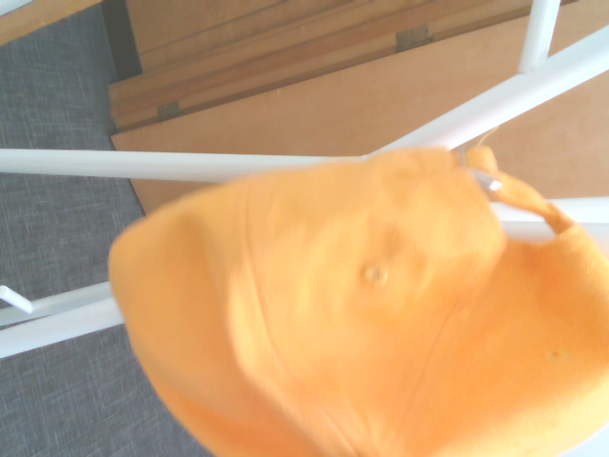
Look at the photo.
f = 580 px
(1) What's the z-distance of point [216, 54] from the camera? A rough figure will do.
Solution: About 1.6 meters from the camera.
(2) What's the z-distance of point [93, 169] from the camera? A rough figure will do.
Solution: About 0.4 meters from the camera.
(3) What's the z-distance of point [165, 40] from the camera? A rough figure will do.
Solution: About 1.6 meters from the camera.
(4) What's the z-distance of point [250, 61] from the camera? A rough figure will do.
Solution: About 1.5 meters from the camera.
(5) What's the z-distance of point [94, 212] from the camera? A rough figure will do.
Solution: About 1.5 meters from the camera.
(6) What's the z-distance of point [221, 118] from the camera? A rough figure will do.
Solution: About 1.6 meters from the camera.
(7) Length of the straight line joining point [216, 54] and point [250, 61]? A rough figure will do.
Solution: Around 0.1 meters, point to point.
